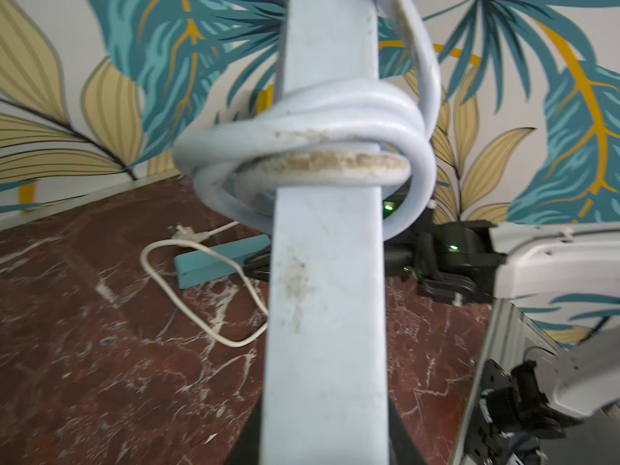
> Estimate the distance between the camera and the pale grey power strip located at (325, 301). Report lengths in centimeters. Answer in a sentence.
The pale grey power strip located at (325, 301) sits about 5.7 cm away.
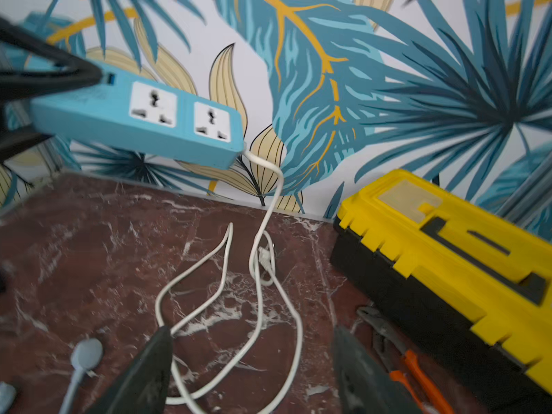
> Estimate the distance between the camera and point (31, 71). Report lengths in centimeters. Answer in a sentence.
Point (31, 71) sits about 12.2 cm away.
